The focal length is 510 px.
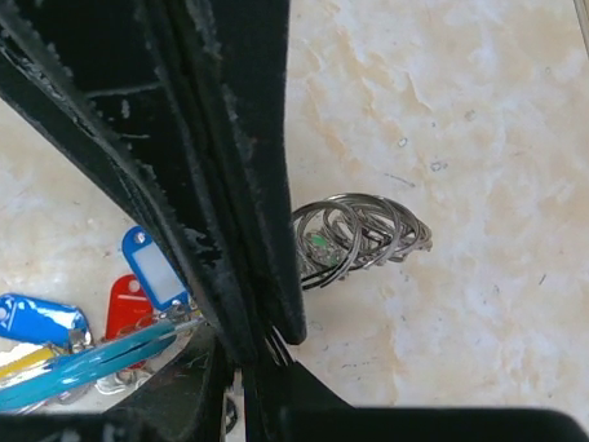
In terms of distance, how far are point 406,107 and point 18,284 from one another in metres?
0.23

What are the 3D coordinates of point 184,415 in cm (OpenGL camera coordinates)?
(-1.6, -2.8, -7.0)

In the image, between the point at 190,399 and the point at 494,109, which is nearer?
the point at 190,399

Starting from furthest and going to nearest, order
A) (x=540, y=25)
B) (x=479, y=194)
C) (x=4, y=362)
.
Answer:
(x=540, y=25) > (x=479, y=194) > (x=4, y=362)

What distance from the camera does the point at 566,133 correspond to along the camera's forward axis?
0.33 metres

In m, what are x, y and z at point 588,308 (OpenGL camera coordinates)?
(0.175, -0.052, -0.311)

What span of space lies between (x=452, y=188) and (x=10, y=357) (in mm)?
255

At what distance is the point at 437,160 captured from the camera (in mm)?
302

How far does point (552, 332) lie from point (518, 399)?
0.04 metres

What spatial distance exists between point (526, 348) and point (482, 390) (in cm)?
3.7

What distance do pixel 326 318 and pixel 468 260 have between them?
0.298 ft

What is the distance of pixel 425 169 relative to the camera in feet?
0.98

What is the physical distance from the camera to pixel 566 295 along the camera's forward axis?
1.015 feet

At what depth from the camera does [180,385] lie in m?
0.09

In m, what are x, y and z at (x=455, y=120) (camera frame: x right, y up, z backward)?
(0.094, 0.059, -0.309)

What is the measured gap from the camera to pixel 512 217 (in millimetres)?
308

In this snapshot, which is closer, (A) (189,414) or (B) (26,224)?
(A) (189,414)

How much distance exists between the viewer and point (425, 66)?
0.31 meters

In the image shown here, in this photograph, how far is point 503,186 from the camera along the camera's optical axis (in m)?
0.31

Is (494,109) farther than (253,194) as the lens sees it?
Yes

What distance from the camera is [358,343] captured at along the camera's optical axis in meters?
0.28

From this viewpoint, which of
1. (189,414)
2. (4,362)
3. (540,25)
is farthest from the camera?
(540,25)
